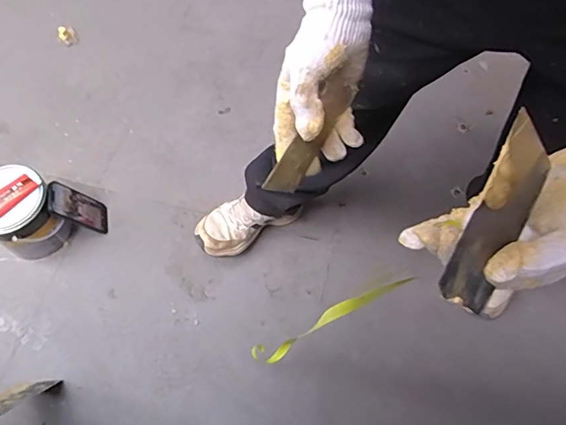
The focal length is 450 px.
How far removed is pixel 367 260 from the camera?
41.11 inches

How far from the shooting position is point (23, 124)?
116.2cm

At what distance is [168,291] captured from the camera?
1000 mm

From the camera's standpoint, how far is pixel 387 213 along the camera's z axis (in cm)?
111.7

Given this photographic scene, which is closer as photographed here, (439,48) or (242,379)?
(439,48)

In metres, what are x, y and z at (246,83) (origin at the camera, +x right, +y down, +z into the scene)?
(-0.100, -0.353, 1.239)

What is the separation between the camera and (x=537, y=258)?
31.3 cm

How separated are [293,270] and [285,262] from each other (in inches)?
1.04

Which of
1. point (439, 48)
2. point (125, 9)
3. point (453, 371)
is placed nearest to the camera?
point (439, 48)

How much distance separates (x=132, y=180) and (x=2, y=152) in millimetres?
338

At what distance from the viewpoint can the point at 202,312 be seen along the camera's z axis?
98.1cm

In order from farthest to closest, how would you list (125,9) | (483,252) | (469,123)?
(125,9) → (469,123) → (483,252)

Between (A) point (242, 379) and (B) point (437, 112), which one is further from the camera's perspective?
(B) point (437, 112)

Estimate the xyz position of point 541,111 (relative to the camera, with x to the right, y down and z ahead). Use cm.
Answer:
(33.8, -13.2, 59.9)

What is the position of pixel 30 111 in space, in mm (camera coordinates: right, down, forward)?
(-662, -264, 1176)

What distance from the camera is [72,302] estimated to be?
979 millimetres

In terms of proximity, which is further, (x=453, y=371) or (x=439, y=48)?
(x=453, y=371)

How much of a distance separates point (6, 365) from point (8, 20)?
96.0cm

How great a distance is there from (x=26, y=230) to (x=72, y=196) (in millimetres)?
117

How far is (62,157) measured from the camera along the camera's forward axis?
113.2cm

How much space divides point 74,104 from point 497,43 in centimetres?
104.4

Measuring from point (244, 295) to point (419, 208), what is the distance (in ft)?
1.57

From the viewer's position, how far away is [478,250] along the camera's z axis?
30.6 centimetres
